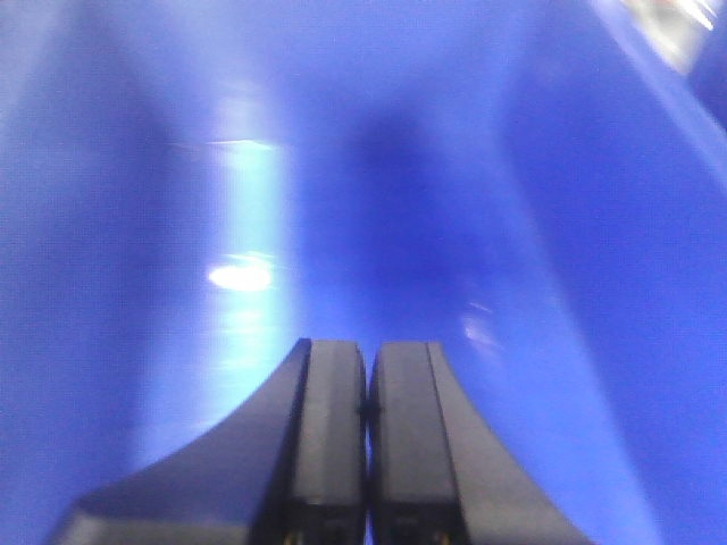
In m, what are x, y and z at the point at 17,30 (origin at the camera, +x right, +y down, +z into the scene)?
(-0.180, -0.118, 0.307)

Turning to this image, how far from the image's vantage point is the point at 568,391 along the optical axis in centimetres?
35.7

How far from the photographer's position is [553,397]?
0.354 metres

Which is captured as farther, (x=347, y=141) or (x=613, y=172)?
(x=347, y=141)

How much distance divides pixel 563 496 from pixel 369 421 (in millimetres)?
278

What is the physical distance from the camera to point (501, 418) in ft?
1.137

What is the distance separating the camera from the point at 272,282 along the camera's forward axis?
406 millimetres

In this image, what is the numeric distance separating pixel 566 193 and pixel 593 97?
0.229ft

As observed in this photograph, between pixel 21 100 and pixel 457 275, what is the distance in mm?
290

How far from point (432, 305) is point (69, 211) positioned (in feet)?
0.774

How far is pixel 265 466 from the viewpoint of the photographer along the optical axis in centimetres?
7.3

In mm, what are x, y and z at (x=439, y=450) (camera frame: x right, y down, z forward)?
(13, 30, 82)

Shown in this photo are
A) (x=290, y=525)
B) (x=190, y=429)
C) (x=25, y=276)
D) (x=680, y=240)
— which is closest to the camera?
(x=290, y=525)

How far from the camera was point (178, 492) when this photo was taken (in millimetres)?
65

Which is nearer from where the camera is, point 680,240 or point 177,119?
point 680,240

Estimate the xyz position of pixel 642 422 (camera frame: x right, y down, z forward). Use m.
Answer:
(0.169, 0.101, 0.324)

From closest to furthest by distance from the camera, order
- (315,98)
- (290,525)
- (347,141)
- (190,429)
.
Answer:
(290,525) < (190,429) < (315,98) < (347,141)

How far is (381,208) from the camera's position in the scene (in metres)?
0.451

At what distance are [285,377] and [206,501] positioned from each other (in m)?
0.040

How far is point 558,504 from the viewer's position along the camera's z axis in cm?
31.6

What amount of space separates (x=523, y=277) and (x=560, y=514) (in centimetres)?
35.8

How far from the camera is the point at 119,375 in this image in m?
0.341

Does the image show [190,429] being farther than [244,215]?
No
